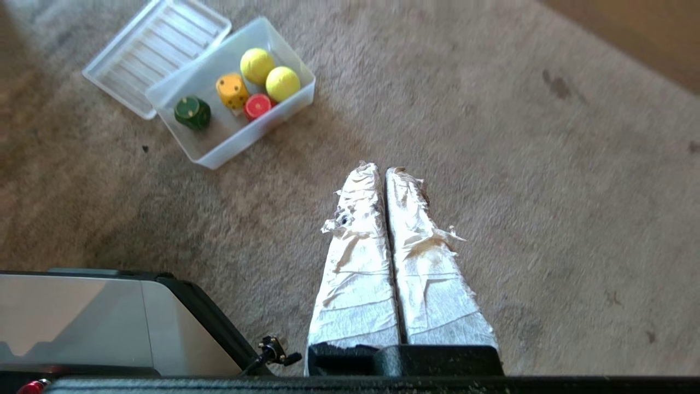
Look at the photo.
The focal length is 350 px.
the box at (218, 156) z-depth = 64 centimetres
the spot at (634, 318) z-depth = 64 centimetres
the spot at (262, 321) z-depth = 62 centimetres
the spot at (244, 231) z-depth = 66 centimetres
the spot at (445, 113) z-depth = 72 centimetres
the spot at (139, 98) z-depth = 72 centimetres
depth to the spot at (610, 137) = 71 centimetres
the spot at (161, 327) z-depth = 38 centimetres
